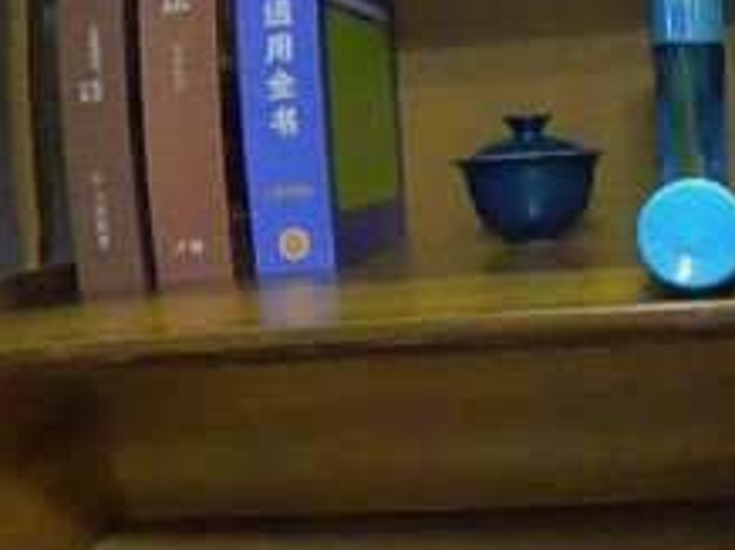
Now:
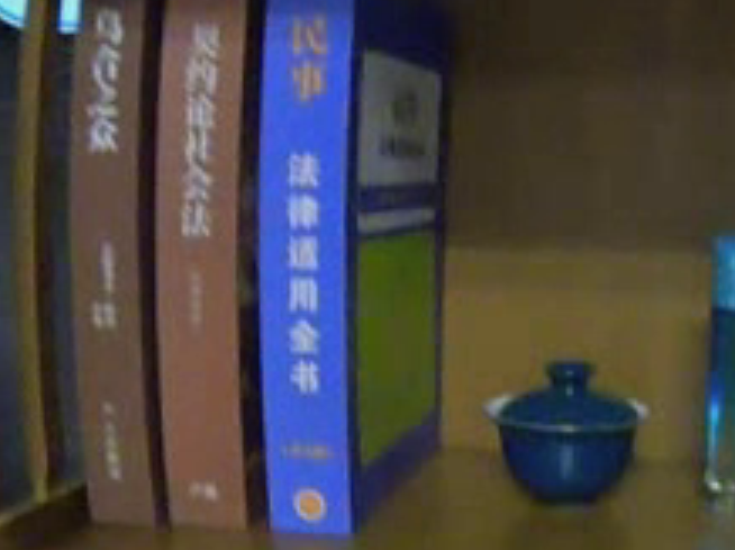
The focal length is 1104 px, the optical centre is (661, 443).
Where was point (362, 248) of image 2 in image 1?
[330, 17]
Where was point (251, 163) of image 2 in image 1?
out of view
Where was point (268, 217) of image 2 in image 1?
out of view
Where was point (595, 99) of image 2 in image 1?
out of view
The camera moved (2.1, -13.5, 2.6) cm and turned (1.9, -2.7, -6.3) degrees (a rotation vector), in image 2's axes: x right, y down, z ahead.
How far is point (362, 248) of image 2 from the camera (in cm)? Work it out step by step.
Match in image 1: (330, 17)
Lens distortion: too large to triangulate
Depth ≈ 46.5 cm
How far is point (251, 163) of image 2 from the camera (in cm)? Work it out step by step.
Match in image 1: out of view, so can't triangulate
Depth ≈ 44.0 cm
